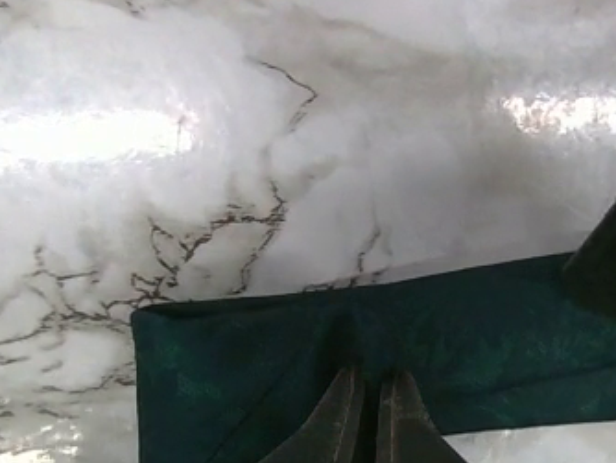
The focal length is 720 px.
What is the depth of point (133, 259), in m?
0.16
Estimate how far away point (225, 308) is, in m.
0.17
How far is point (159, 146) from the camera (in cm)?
16.1
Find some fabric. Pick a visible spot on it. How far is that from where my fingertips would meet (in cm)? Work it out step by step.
Where the fingertips would meet: at (375, 389), depth: about 14.9 cm
Fabric: at (495, 344), depth: about 18.1 cm
Ahead = object depth - fingertip depth = 18.1 - 14.9 = 3.2 cm
Right of the fingertips: about 2.8 cm
Down from the fingertips: about -0.7 cm
Distance = sqrt(ahead^2 + right^2 + down^2) = sqrt(3.2^2 + 2.8^2 + (-0.7)^2) = 4.3 cm
